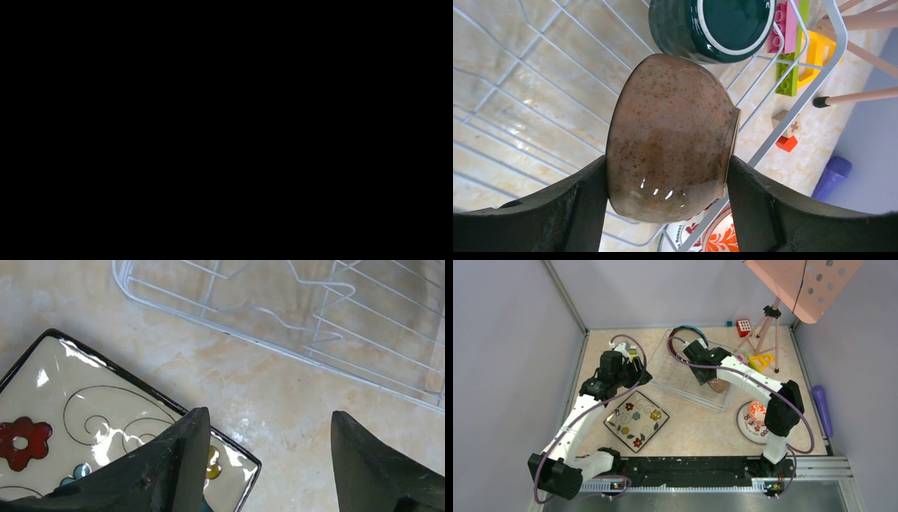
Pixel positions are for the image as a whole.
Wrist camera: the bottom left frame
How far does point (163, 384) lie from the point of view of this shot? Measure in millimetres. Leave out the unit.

340

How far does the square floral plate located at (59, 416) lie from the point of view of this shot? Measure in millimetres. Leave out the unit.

304

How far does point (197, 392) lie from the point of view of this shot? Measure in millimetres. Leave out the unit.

351

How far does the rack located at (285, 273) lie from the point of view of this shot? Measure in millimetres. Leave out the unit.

370

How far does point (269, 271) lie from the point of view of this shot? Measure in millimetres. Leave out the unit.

364

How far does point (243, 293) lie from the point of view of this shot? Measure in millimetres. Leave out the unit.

357

